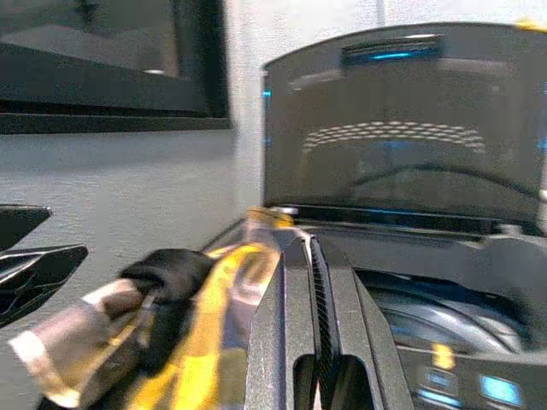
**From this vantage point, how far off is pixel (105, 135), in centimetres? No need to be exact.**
53

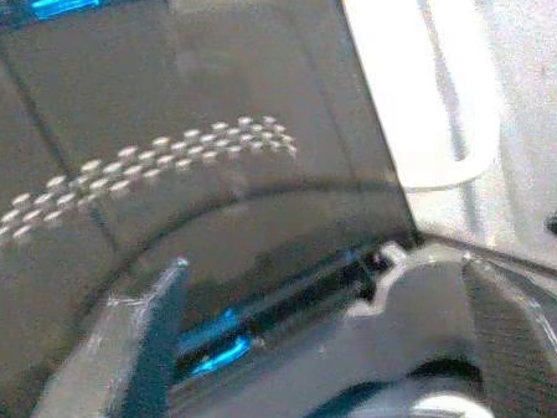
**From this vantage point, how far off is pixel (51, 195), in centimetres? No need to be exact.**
31

